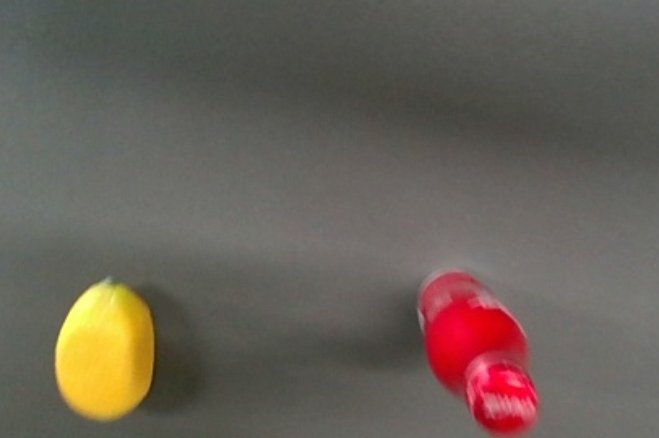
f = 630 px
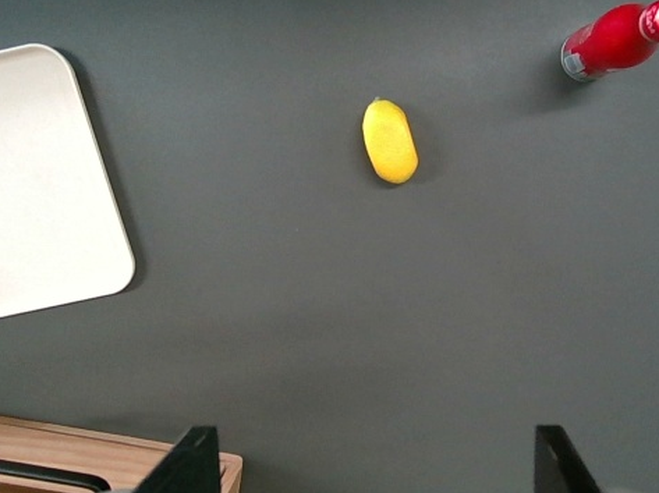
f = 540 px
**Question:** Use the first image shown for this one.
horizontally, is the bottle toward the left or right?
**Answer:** right

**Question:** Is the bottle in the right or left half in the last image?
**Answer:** right

